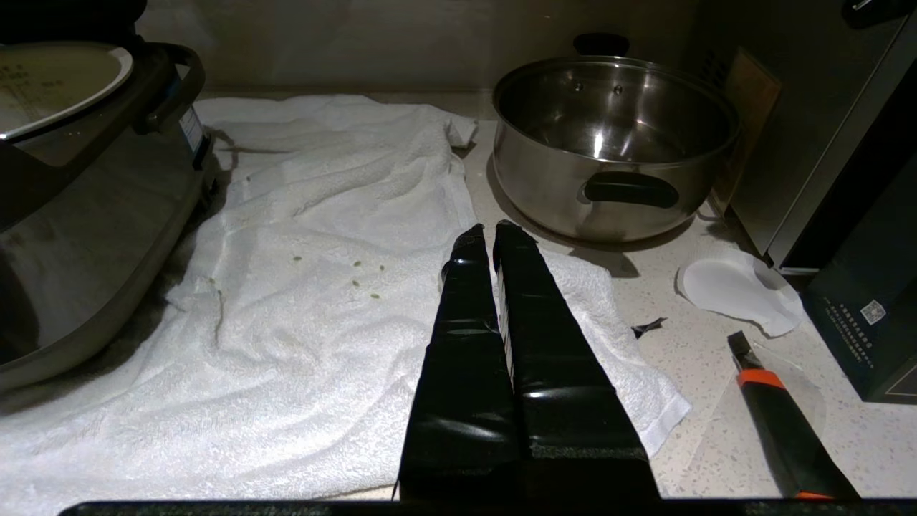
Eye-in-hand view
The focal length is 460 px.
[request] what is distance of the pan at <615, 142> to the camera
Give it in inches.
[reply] 23.0 inches
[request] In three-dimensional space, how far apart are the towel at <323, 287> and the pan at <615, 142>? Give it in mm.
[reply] 399 millimetres
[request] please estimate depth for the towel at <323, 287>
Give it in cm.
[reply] 43.3 centimetres
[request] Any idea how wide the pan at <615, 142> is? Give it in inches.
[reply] 8.8 inches
